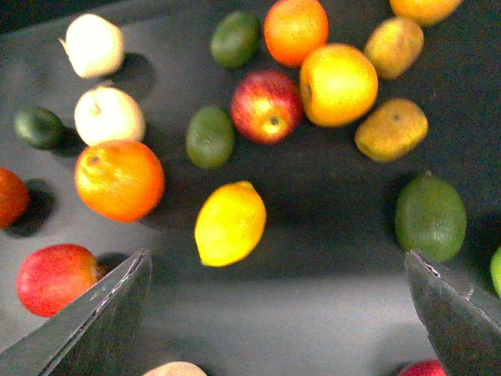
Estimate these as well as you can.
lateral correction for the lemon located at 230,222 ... Left
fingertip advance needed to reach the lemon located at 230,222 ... 168mm
